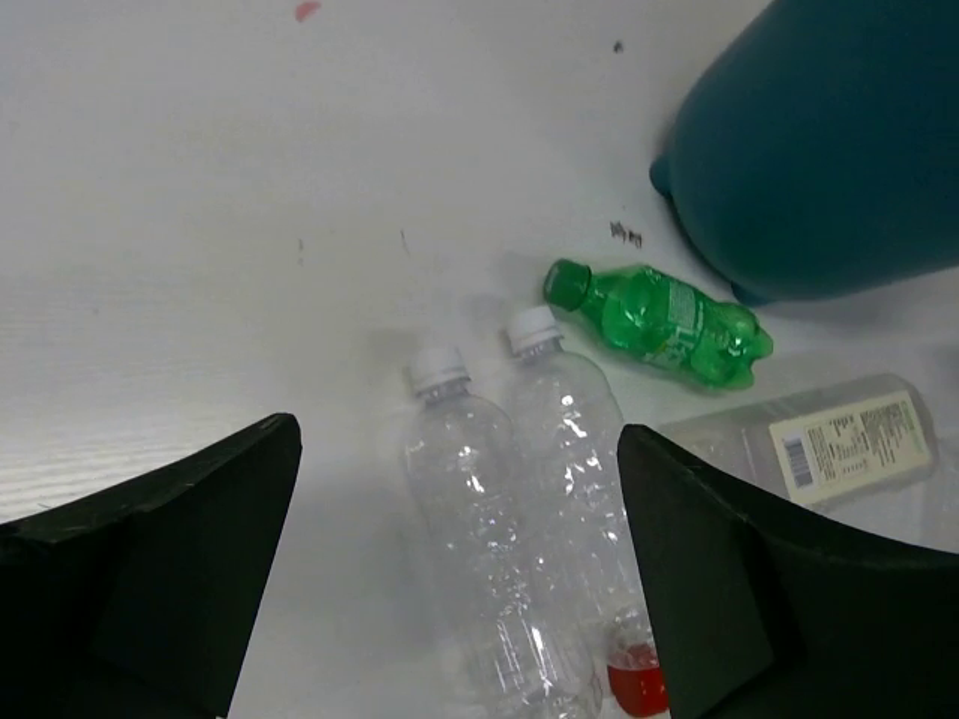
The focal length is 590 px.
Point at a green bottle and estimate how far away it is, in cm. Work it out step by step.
Position in the image: (648, 313)
Opposite edges: (640, 358), (674, 279)
Size in the image = sqrt((674 - 640)^2 + (358 - 279)^2) = 86 px
True size ≈ 5.4 cm
Depth = focal length * true size / size in the image = 590 * 5.4 / 86 = 37.0 cm
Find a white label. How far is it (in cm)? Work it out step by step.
Position in the image: (847, 448)
Opposite edges: (839, 407), (863, 485)
Size in the image = sqrt((863 - 839)^2 + (485 - 407)^2) = 82 px
True size ≈ 5.1 cm
Depth = focal length * true size / size in the image = 590 * 5.1 / 82 = 36.7 cm
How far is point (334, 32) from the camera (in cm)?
38.6
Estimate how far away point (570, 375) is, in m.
0.398
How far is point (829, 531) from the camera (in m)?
0.079
